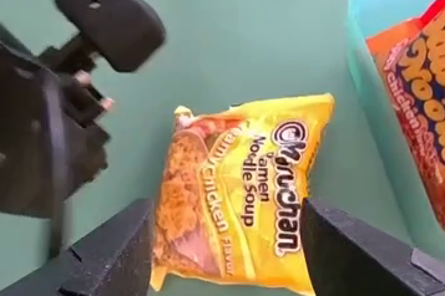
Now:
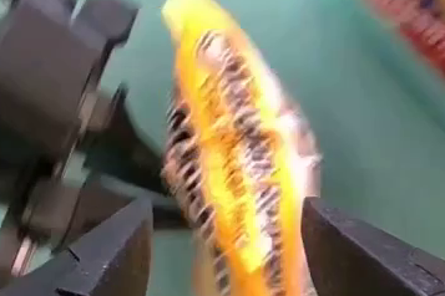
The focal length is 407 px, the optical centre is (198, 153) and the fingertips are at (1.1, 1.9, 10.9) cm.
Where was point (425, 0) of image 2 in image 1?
[415, 103]
